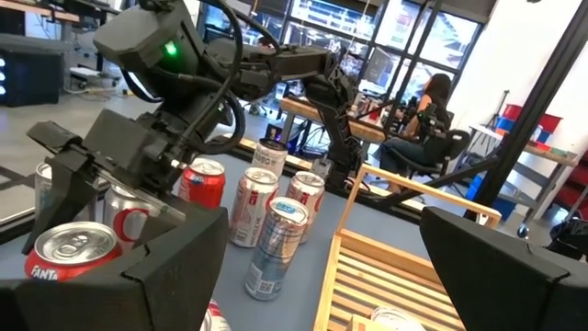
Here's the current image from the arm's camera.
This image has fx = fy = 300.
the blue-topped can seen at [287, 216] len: 5.5 inches
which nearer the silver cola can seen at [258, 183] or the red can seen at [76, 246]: the red can
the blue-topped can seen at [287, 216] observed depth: 14.3 inches
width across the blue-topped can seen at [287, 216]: 1.9 inches
